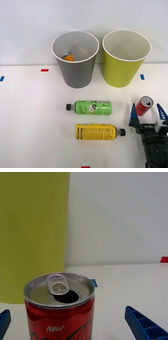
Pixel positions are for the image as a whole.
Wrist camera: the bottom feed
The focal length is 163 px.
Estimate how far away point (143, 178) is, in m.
0.377
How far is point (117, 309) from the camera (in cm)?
26.4
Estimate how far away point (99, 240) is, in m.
0.427
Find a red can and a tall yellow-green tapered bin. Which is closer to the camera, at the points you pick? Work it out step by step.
Red can: at (61, 335), depth ≈ 10.4 cm
Tall yellow-green tapered bin: at (19, 224), depth ≈ 23.0 cm
Comparison: 10.4 < 23.0
Closer: red can
